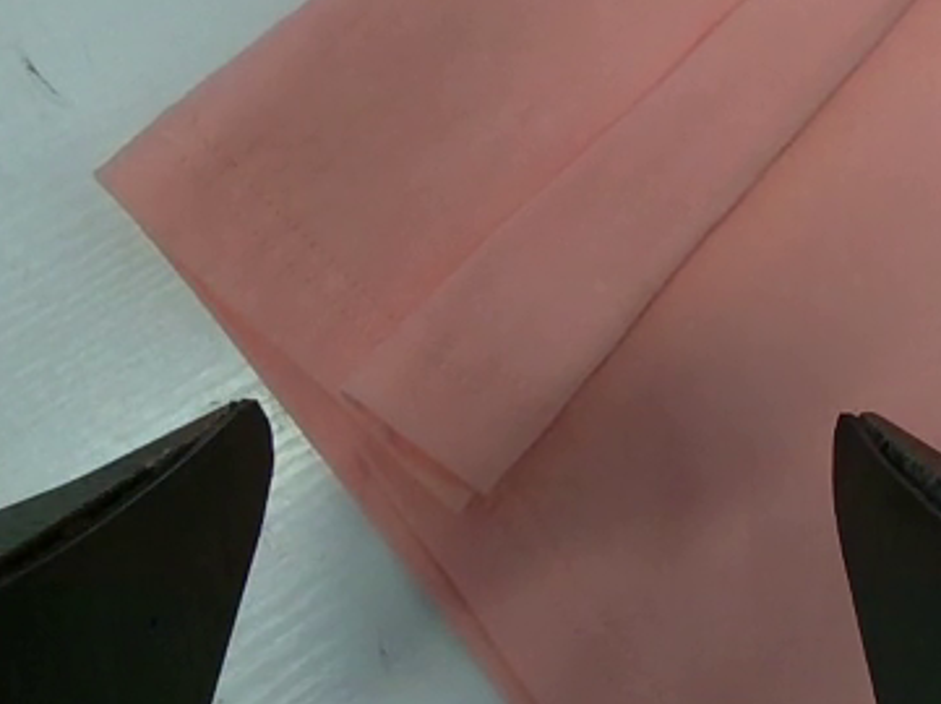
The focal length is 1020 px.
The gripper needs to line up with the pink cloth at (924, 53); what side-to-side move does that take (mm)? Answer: right by 91
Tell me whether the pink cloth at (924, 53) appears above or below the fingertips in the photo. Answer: above
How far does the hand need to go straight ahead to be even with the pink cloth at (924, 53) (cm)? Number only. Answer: 13.9
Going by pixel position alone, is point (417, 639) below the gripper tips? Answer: yes
